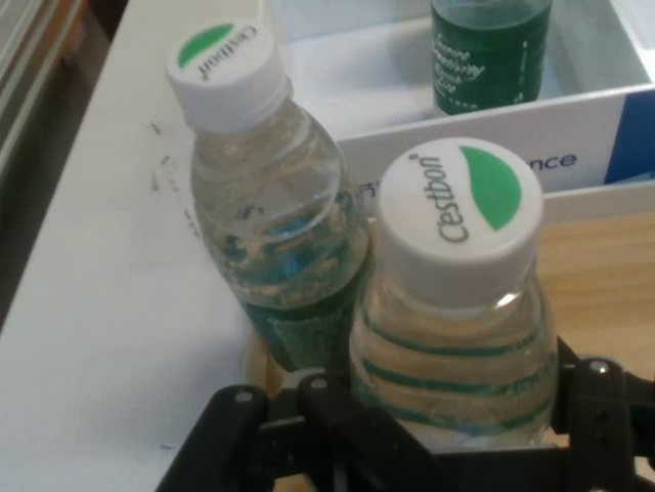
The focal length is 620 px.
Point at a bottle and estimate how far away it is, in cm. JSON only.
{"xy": [282, 222], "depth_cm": 19.9}
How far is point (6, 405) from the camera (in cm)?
34.0
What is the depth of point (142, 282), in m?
0.373
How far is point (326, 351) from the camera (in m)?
0.258
